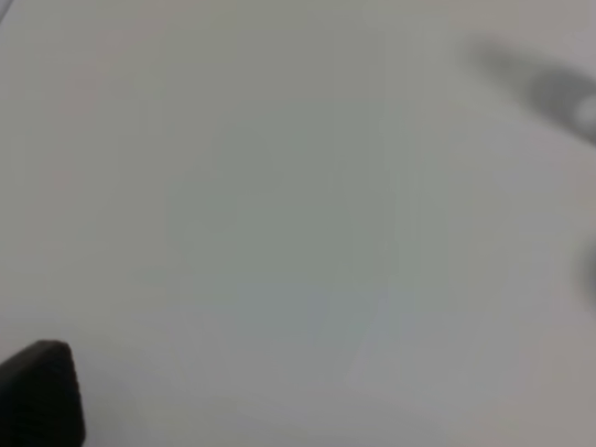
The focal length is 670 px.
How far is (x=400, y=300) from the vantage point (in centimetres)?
37.1

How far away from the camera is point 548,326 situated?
36.3 cm

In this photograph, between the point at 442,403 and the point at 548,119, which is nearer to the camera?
the point at 442,403

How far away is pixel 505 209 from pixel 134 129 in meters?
0.245

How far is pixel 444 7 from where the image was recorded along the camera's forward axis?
552mm

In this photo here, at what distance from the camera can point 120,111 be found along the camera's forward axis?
0.459m

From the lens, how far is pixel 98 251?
38.4 cm

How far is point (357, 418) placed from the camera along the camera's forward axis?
0.326 metres

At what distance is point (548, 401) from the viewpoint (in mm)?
335

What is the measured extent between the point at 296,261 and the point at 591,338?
0.538ft

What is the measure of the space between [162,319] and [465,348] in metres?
0.161

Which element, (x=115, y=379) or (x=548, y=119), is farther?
(x=548, y=119)

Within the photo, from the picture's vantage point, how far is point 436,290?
1.232 feet

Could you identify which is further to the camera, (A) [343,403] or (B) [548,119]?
(B) [548,119]

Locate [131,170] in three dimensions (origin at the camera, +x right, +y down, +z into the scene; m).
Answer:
(-0.105, -0.034, 0.425)

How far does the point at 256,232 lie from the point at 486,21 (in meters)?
0.283

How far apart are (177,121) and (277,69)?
0.088 metres

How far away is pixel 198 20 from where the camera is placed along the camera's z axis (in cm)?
52.7

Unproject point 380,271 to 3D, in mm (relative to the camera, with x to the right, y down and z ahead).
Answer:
(47, 27, 382)

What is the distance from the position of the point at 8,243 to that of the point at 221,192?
0.125 meters

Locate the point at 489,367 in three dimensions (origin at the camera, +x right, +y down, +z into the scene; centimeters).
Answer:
(9.9, 7.4, 34.7)
